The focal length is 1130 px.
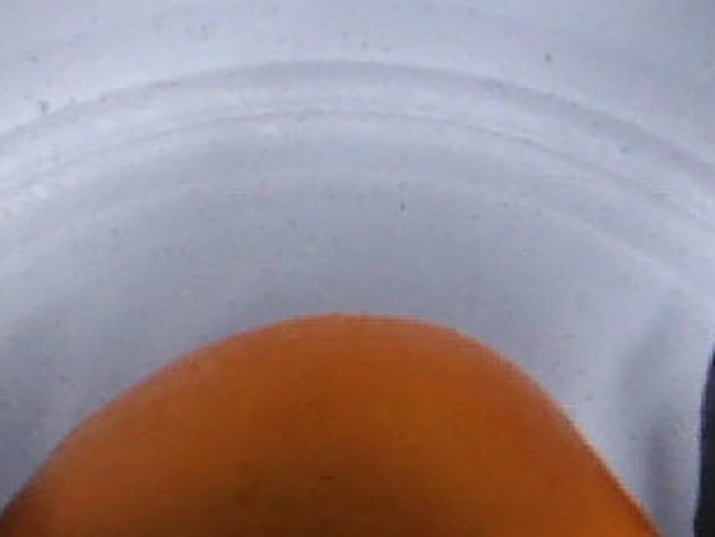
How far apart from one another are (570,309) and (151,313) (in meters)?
0.059

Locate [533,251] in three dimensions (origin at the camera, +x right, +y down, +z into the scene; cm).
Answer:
(2.5, -0.3, 16.2)

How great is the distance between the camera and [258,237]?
0.536 feet

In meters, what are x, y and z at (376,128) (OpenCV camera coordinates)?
(0.003, -0.020, 0.164)

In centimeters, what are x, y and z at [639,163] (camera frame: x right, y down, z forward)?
(4.0, -1.5, 16.0)

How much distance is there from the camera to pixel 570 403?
0.158 metres

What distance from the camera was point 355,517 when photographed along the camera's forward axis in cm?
9.3

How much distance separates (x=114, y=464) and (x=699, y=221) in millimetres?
95

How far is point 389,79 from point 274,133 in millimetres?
18

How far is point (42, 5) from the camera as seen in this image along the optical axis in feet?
0.499

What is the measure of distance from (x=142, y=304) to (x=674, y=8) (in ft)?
0.276

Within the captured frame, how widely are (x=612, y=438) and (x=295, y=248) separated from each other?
0.051 meters

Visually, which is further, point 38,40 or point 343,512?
point 38,40

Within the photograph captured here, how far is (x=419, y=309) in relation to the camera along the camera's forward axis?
0.163 meters

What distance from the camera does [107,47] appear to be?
15.7 centimetres

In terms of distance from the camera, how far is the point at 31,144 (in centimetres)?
15.9

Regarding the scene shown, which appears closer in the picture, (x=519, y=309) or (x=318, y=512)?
(x=318, y=512)

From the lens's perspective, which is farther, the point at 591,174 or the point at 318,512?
the point at 591,174

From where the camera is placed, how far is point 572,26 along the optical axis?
0.157 metres

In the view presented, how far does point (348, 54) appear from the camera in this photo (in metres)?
0.162
